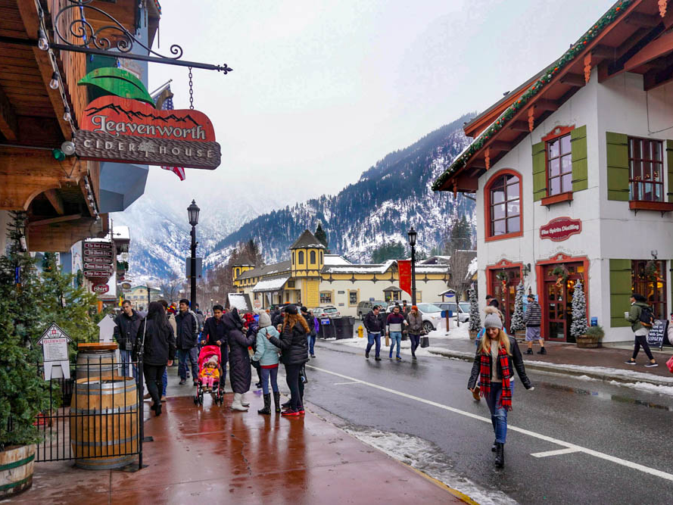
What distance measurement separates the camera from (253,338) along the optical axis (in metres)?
9.36

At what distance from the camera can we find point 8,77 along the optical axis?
15.7ft

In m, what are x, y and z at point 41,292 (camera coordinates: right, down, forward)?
(-3.39, 0.46, 6.49)

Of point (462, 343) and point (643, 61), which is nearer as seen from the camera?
point (643, 61)

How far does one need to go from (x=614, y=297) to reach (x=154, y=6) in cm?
1532

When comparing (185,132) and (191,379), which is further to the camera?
(191,379)

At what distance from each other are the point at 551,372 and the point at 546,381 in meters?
1.62

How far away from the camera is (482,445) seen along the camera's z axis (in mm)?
7240

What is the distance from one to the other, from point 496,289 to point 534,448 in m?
16.2

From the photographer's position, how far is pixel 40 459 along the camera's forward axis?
6.35 metres

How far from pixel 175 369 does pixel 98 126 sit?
36.3ft

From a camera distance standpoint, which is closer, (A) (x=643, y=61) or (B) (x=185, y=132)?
(B) (x=185, y=132)

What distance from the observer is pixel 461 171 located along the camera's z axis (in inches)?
913

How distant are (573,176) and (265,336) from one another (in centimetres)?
1350

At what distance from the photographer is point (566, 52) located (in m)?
17.6

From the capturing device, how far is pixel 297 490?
17.6 feet

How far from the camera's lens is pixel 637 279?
1818 centimetres

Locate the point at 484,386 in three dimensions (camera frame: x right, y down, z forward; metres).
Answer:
(1.77, 1.61, 6.75)

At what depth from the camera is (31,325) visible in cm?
566

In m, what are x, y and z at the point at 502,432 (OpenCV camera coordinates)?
(1.91, 2.08, 6.47)

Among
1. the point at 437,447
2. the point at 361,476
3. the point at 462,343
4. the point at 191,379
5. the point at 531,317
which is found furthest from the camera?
the point at 462,343

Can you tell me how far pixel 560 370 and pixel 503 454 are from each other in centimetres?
802

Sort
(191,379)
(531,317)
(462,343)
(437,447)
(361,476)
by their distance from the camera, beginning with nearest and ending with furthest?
(361,476)
(437,447)
(191,379)
(531,317)
(462,343)
